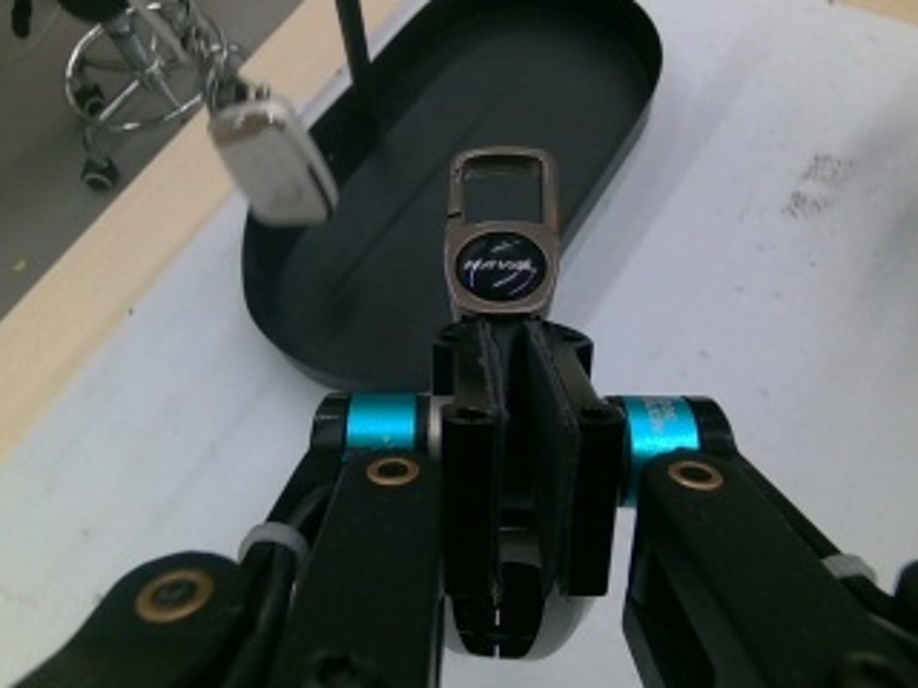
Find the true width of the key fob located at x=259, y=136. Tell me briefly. Edge to edge, the key fob located at x=259, y=136 spans 4 cm.
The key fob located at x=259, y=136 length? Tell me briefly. Measured end to end, the key fob located at x=259, y=136 is approximately 6 cm.
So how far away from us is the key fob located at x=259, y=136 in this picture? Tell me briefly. The distance between the lens and the key fob located at x=259, y=136 is 25 cm.
